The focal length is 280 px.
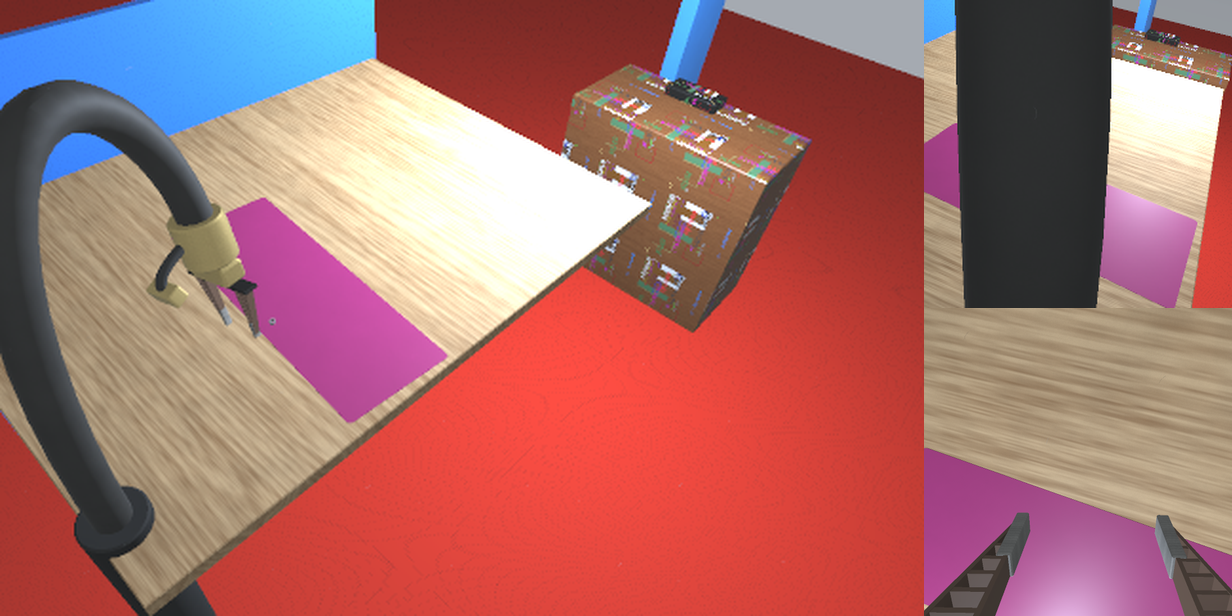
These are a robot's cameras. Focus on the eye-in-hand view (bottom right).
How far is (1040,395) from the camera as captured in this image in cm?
21.8

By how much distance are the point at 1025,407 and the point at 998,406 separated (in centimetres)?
2.3

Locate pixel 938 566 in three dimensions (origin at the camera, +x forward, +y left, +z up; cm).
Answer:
(31.7, 15.2, -11.4)

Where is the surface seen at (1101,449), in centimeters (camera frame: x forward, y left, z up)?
(21.8, -1.9, 1.0)

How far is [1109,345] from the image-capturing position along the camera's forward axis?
19.1cm

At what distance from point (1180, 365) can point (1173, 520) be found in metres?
0.119

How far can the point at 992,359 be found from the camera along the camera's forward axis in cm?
21.9

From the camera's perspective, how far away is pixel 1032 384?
217mm

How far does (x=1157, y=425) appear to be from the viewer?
200 millimetres

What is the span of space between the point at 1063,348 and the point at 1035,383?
34 millimetres

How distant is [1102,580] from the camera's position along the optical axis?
0.261 meters

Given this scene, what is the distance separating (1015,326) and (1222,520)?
0.213 metres

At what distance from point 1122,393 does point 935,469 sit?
0.188 m

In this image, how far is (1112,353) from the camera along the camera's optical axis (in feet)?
0.632

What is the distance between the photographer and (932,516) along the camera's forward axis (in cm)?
29.3

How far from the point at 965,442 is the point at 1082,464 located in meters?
0.107

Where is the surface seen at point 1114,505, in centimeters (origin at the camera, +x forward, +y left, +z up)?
(23.2, -3.1, -3.7)

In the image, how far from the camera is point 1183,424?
0.194 meters
